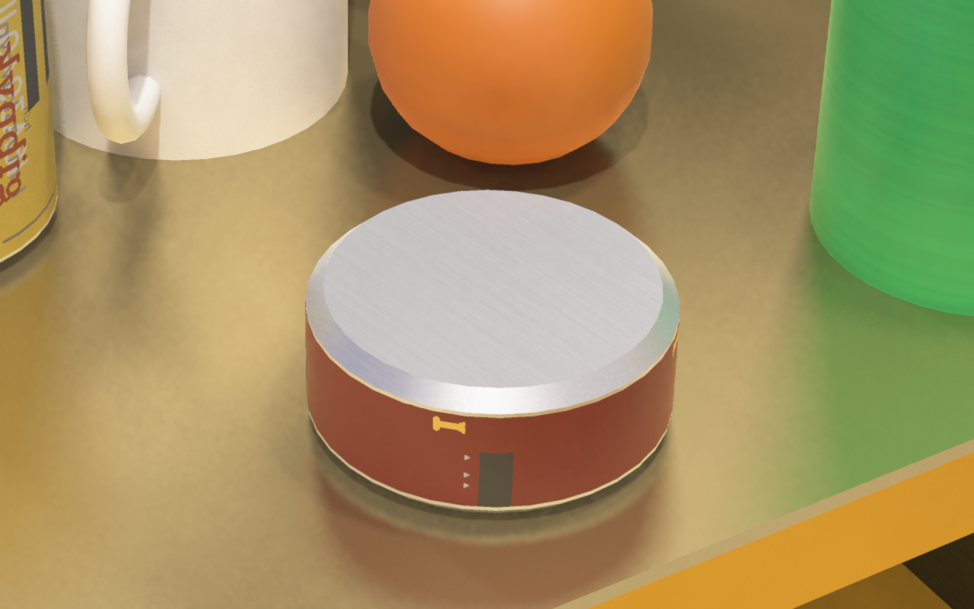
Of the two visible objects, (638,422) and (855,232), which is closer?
(638,422)

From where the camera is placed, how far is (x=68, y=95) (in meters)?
0.777

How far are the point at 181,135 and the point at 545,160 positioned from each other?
9.5cm

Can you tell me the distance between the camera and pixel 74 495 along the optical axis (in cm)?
66.7

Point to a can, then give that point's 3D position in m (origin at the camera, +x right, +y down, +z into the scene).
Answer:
(491, 350), at (0.001, 0.010, 0.656)

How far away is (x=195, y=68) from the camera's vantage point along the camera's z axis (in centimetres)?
76.2

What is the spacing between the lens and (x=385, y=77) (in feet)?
2.497

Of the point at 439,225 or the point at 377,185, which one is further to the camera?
the point at 377,185

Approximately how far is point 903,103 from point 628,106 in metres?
0.115

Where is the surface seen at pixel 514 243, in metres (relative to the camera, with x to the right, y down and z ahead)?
(0.006, -0.014, 0.690)

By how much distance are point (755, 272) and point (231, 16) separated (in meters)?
0.147

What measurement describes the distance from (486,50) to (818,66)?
12.7cm

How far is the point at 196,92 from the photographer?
76.7cm

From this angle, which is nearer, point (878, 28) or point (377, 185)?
point (878, 28)

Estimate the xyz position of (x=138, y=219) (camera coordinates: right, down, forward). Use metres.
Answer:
(-0.088, -0.021, 0.756)

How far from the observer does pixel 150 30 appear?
29.74 inches

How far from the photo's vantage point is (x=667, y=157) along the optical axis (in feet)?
2.576

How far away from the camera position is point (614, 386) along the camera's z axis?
653 millimetres
